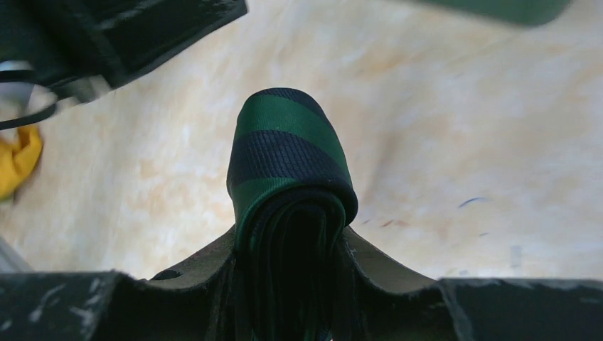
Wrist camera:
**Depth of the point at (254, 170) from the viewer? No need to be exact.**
about 4 inches

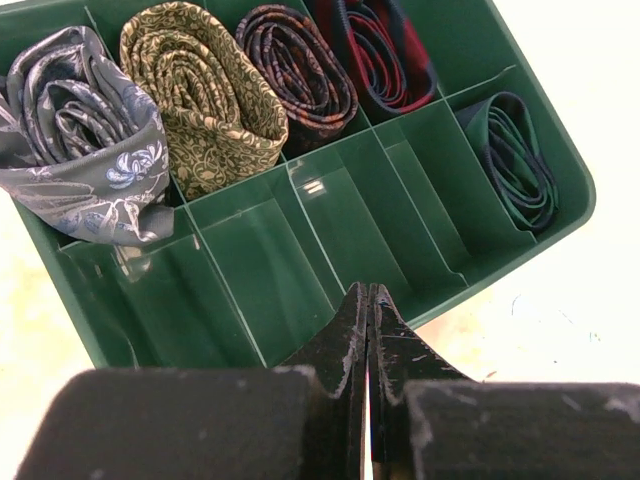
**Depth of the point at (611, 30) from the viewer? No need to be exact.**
about 17 inches

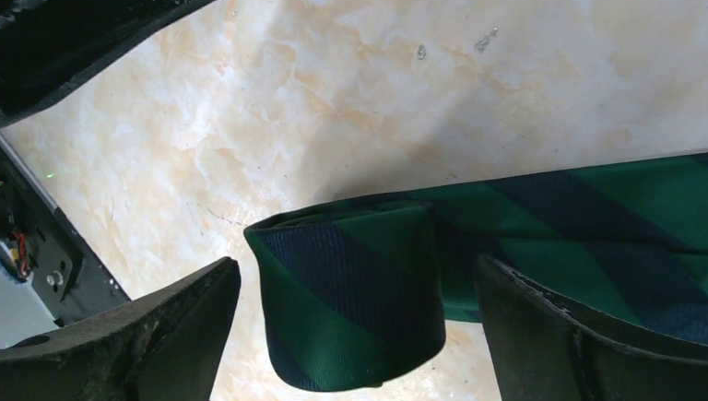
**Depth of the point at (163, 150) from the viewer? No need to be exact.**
about 10 inches

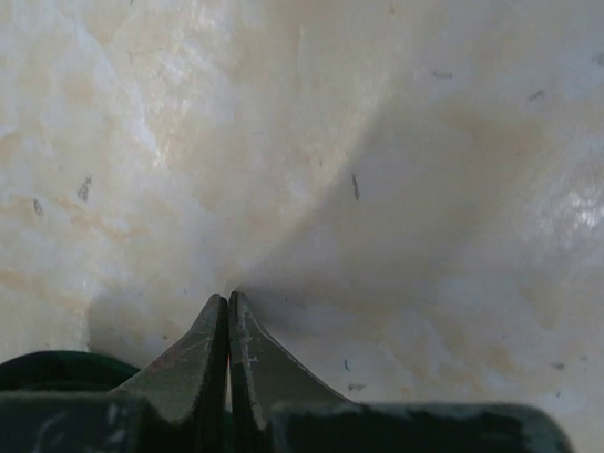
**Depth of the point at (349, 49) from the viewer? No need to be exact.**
about 5 inches

